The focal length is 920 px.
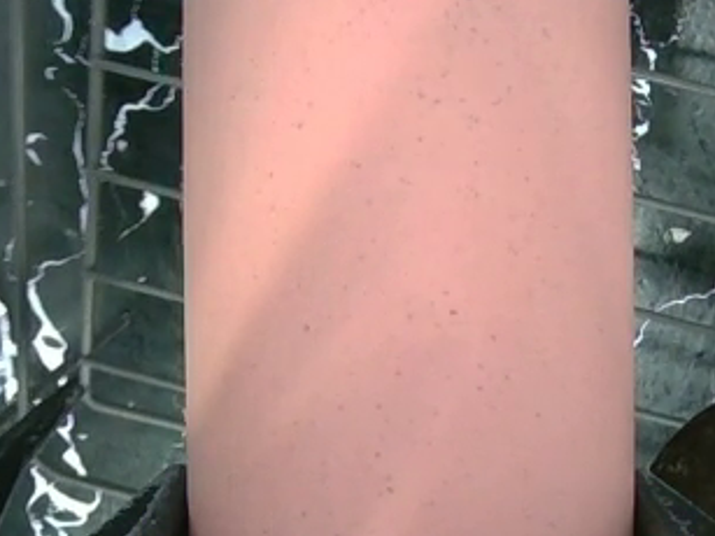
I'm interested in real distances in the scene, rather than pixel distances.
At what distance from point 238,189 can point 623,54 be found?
61 millimetres

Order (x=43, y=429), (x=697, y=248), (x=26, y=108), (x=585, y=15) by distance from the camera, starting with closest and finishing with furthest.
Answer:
(x=585, y=15) → (x=43, y=429) → (x=697, y=248) → (x=26, y=108)

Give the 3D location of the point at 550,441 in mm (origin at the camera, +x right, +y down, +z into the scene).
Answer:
(24, 21, 110)

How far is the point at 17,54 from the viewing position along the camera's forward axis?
0.27 m

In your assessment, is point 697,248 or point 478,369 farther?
point 697,248

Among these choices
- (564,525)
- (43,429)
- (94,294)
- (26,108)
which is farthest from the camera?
(94,294)

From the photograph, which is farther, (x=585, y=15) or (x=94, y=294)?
(x=94, y=294)

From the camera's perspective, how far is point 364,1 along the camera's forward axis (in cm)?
12.3

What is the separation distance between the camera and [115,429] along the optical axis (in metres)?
0.32

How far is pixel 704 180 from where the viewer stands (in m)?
0.24

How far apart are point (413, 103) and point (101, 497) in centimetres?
26.4

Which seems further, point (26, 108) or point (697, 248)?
point (26, 108)

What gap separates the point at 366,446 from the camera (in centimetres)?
10.7

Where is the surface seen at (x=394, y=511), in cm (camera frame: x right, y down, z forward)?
(0.4, 2.8, 10.5)

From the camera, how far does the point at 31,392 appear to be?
1.061 feet

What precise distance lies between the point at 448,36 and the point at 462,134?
0.01 m

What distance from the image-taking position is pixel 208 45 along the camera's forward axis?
13.8cm

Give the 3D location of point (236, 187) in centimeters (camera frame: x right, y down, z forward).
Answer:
(-1.6, -1.0, 12.6)

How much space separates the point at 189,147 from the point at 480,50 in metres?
0.05

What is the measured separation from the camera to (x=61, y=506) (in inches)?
13.52

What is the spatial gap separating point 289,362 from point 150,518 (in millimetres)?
27

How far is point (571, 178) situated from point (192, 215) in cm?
5.4

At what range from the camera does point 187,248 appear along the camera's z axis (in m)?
0.14
